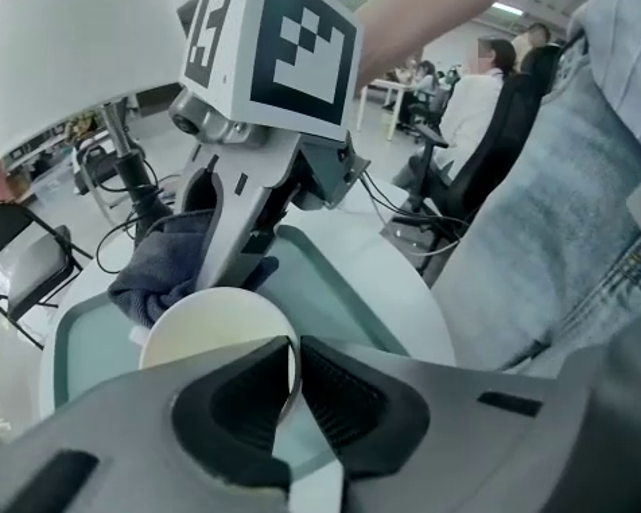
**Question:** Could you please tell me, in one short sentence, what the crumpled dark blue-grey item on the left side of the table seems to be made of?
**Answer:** It seems to be made of soft fabric.

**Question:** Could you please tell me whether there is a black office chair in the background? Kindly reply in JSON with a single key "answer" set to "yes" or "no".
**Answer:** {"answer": "yes"}

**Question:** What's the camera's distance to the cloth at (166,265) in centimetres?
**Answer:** ~10.5 centimetres

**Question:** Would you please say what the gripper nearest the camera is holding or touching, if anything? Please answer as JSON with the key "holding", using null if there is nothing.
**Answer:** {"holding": "white cup"}

